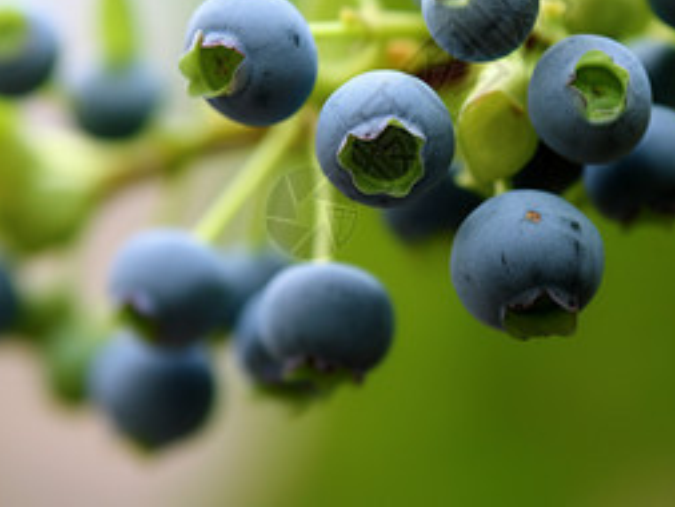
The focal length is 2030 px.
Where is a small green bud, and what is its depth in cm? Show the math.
Location: (497, 124)
Edges: (486, 182), (505, 57)
Span in the image = √((505 − 486)² + (182 − 57)²) = 126 px
Actual span ≈ 1.1 cm
Depth = focal length × actual span / span in the image = 2030 × 1.1 / 126 = 17.7 cm
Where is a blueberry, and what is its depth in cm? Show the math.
Location: (526, 262)
Edges: (452, 252), (601, 276)
Span in the image = √((601 − 452)² + (276 − 252)²) = 151 px
Actual span ≈ 1.3 cm
Depth = focal length × actual span / span in the image = 2030 × 1.3 / 151 = 17.5 cm
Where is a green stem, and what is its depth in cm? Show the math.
Location: (249, 180)
Edges: (201, 238), (300, 118)
Span in the image = √((300 − 201)² + (238 − 118)²) = 156 px
Actual span ≈ 1.7 cm
Depth = focal length × actual span / span in the image = 2030 × 1.7 / 156 = 22.1 cm
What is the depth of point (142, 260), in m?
0.221
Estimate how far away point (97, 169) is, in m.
0.268
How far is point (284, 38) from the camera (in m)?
0.179
